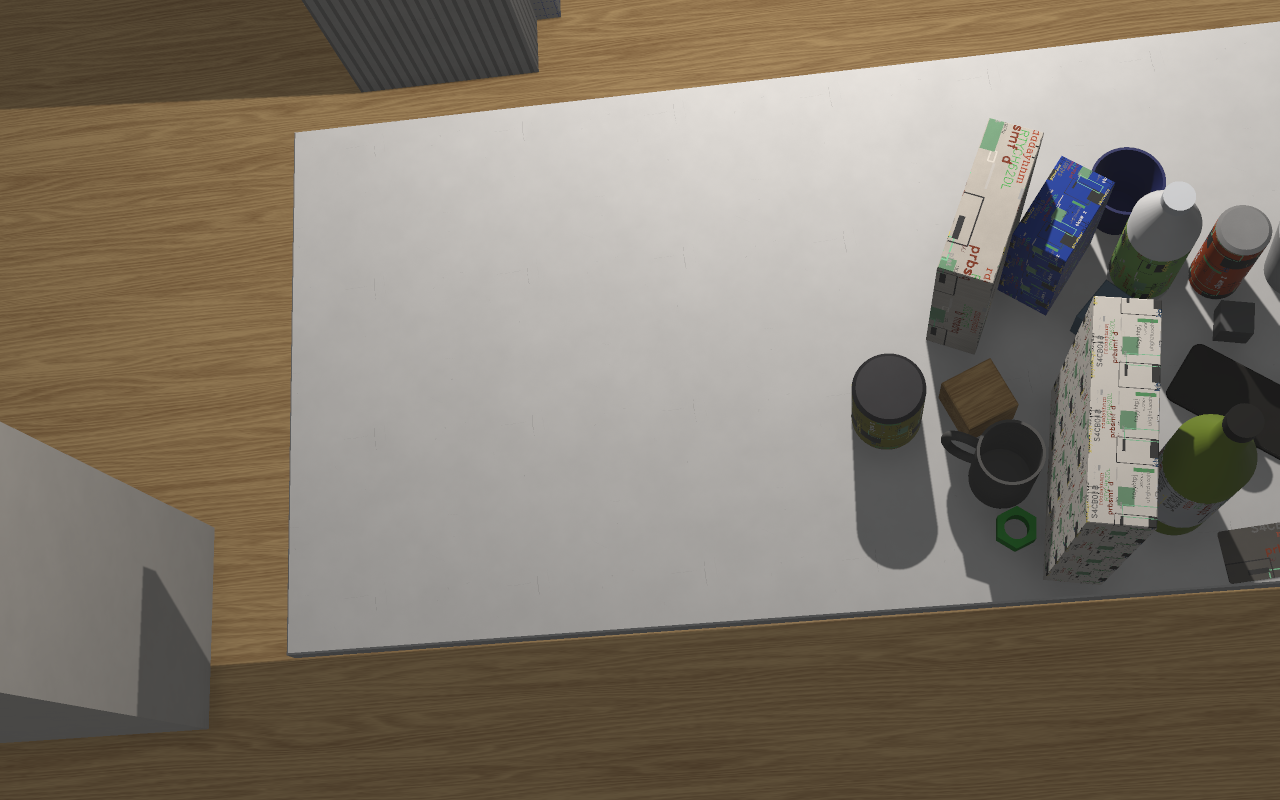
Of the box near column 1104, row 442 and the mug near column 1003, row 459, which sits deeper in the scene?
the mug
The nut near column 1022, row 517 and the mug near column 1003, row 459: distance? Roughly is fine.
7 centimetres
camera to the point at column 258, row 432 distance pls
Roughly is fine.
271 centimetres
Which has the larger distance to the camera, the point at column 1134, row 620 or the nut near column 1022, row 517?
the point at column 1134, row 620
Give the depth of the point at column 808, row 549 relative to the camera. Roughly is fine.
157 centimetres
Which is the more faraway one, the point at column 1273, row 447 or the point at column 35, row 0?
the point at column 35, row 0
What distance is the point at column 1182, row 384 from the camera at? Roughly is fine.
156 centimetres
